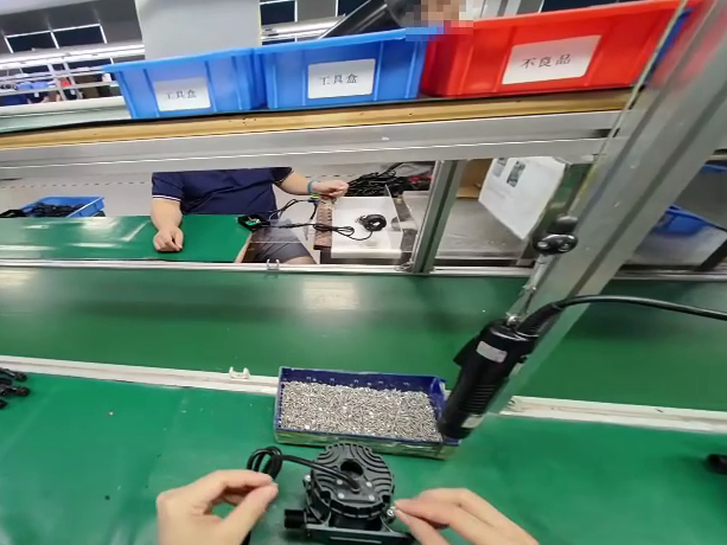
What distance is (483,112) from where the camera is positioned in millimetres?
343

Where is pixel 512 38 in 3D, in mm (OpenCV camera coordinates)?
(93, -214, 302)

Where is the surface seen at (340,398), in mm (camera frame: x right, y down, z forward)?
(-39, 254, 581)

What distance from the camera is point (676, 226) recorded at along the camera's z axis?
1.318m

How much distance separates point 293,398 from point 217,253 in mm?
643

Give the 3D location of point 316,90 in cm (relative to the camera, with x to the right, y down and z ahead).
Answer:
(-3.9, -19.8, 30.9)

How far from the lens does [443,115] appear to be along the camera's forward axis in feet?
1.112

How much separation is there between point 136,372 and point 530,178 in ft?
3.296

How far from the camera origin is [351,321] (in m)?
0.896

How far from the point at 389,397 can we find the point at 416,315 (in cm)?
34.8

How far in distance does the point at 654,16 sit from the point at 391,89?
0.155 metres

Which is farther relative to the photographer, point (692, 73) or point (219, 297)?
point (219, 297)

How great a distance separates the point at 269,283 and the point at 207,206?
2.177 feet

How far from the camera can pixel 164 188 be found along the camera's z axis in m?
1.169

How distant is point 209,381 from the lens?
0.575m

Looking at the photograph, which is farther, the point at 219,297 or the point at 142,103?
the point at 219,297

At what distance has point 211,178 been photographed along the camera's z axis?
1.252 metres

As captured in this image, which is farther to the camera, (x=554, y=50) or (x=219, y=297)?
(x=219, y=297)

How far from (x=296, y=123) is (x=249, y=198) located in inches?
43.26

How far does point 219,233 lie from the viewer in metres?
1.152

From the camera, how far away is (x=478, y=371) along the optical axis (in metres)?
0.391
